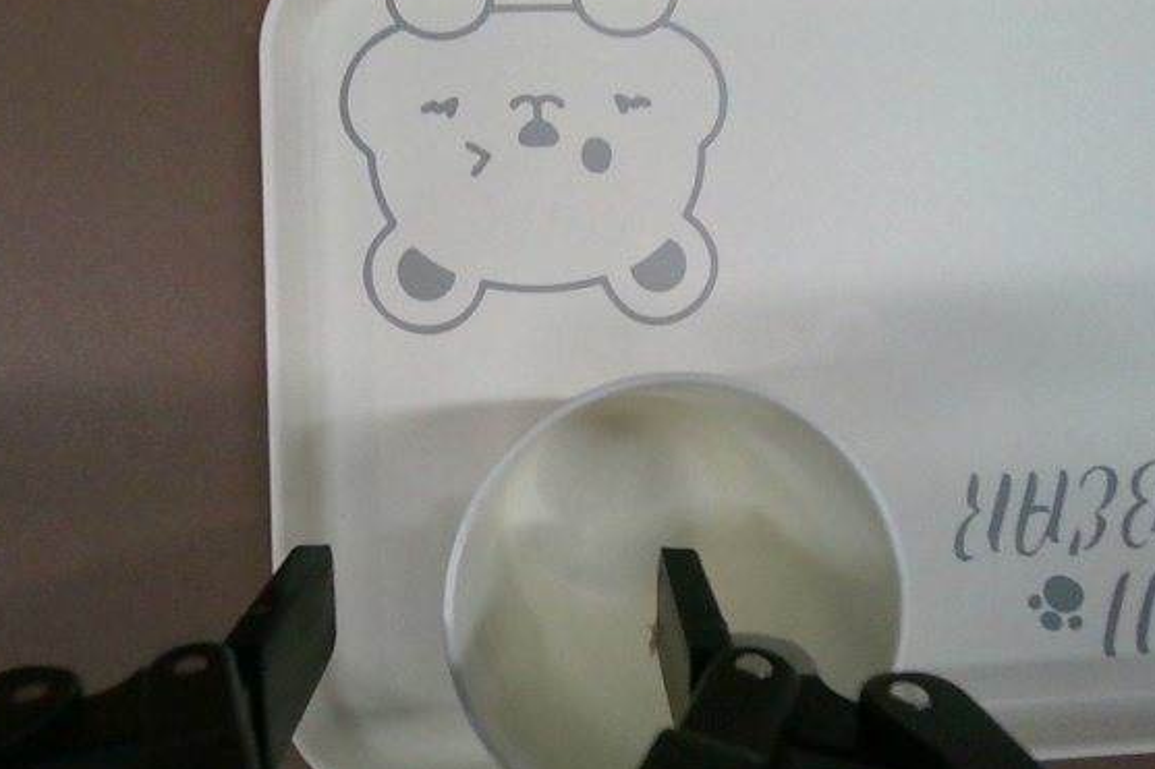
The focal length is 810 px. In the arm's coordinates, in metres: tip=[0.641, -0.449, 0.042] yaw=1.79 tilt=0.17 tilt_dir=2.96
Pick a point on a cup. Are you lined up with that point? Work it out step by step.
Cup: at (654, 463)
Going straight down, the gripper lands at: (493, 611)
Error right in the picture ≈ 0.041 m
Error up in the picture ≈ 0.025 m
Picture right, in the arm's axes = (cos(yaw), sin(yaw)) = (cos(1.79), sin(1.79)) = (-0.217, 0.976)
Picture up, in the arm's axes = (-sin(yaw), cos(yaw)) = (-0.976, -0.217)
Move = error right × picture right + error up × picture up = 0.041 × (-0.217, 0.976) + 0.025 × (-0.976, -0.217) = (-0.033, 0.035) m
Goal = tip + move = (0.641, -0.449) + (-0.033, 0.035) = (0.608, -0.414) m
Distance to move = √((-0.033)² + 0.035²) = 0.048 m
Lined up (within 0.02 m)? 0.048 ≥ 0.02, so no
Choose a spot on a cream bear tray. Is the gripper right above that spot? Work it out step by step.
Cream bear tray: at (871, 173)
Going straight down, the gripper lands at: (493, 611)
Error right in the picture ≈ 0.106 m
Error up in the picture ≈ 0.102 m
Picture right, in the arm's axes = (cos(yaw), sin(yaw)) = (cos(1.79), sin(1.79)) = (-0.217, 0.976)
Picture up, in the arm's axes = (-sin(yaw), cos(yaw)) = (-0.976, -0.217)
Move = error right × picture right + error up × picture up = 0.106 × (-0.217, 0.976) + 0.102 × (-0.976, -0.217) = (-0.123, 0.081) m
Goal = tip + move = (0.641, -0.449) + (-0.123, 0.081) = (0.518, -0.368) m
Distance to move = √((-0.123)² + 0.081²) = 0.147 m
Lined up (within 0.02 m)? 0.147 ≥ 0.02, so no
